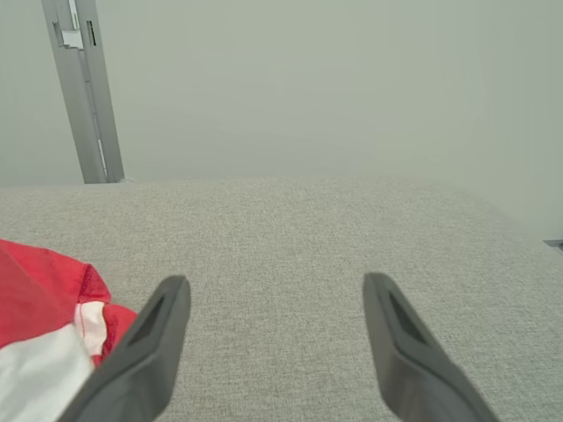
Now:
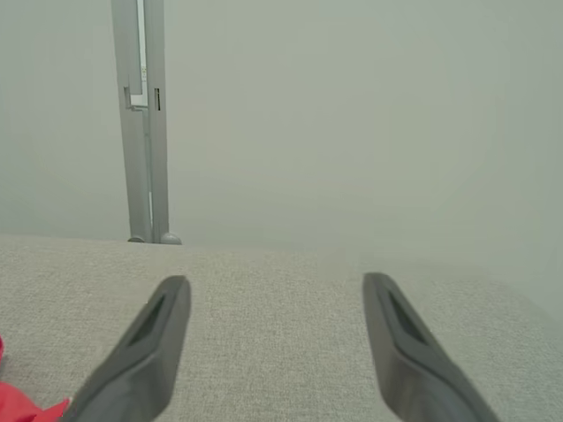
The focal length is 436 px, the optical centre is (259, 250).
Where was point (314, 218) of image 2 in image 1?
[272, 148]
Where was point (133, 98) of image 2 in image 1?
[66, 36]
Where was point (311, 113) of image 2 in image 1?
[257, 35]
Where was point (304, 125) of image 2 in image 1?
[251, 48]
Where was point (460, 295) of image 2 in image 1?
[417, 199]
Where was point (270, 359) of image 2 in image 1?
[227, 273]
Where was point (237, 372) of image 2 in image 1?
[194, 287]
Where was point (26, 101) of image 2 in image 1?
out of view
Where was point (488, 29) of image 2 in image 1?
out of view
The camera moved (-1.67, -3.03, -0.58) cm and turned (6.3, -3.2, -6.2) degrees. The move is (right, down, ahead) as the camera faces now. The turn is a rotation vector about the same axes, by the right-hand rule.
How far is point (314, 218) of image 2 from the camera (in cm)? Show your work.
In image 1: (272, 148)
Lens distortion: small
Without the rotation = (272, 148) rotated by (-6.3, 3.2, 6.2) degrees = (304, 200)
Shift in y = 200 − 218 = -18 px
Pixels from centre = 200 − 250 = -50 px
Depth = (focal length × move down − pixels from centre × move ahead) ÷ shift = (436 × (-3.03) − (-50) × (-0.58)) ÷ (-18) = (-1321.08 − 29) ÷ (-18) = -1350.08 ÷ (-18) = 75.0 cm
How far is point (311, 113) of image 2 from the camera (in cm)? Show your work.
In image 1: (257, 35)
Lens distortion: small
Without the rotation = (257, 35) rotated by (-6.3, 3.2, 6.2) degrees = (301, 93)
Shift in y = 93 − 113 = -20 px
Pixels from centre = 93 − 250 = -157 px
Depth = (focal length × move down − pixels from centre × move ahead) ÷ shift = (436 × (-3.03) − (-157) × (-0.58)) ÷ (-20) = (-1321.08 − 91.06) ÷ (-20) = -1412.14 ÷ (-20) = 70.6 cm
